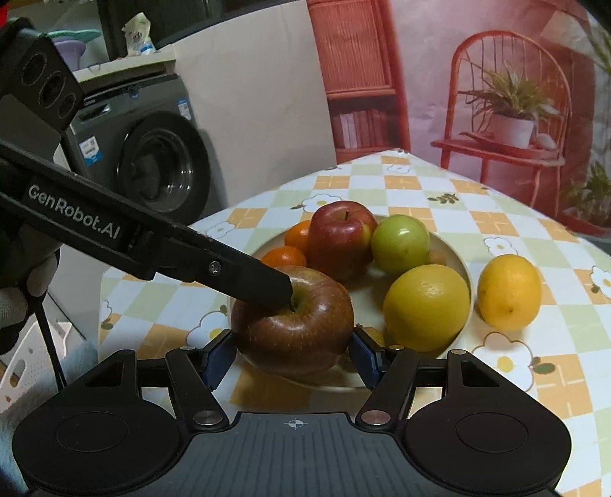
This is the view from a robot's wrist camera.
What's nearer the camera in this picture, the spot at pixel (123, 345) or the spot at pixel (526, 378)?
The spot at pixel (526, 378).
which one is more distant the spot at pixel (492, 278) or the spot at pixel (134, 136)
The spot at pixel (134, 136).
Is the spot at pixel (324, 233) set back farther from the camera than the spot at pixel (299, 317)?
Yes.
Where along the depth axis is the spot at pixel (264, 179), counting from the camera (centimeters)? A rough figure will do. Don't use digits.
One hundred twenty-three centimetres.
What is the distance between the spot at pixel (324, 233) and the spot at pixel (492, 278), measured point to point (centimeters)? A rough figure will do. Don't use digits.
Thirteen centimetres.
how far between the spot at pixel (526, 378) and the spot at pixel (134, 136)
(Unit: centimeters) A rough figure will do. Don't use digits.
One hundred eight centimetres.
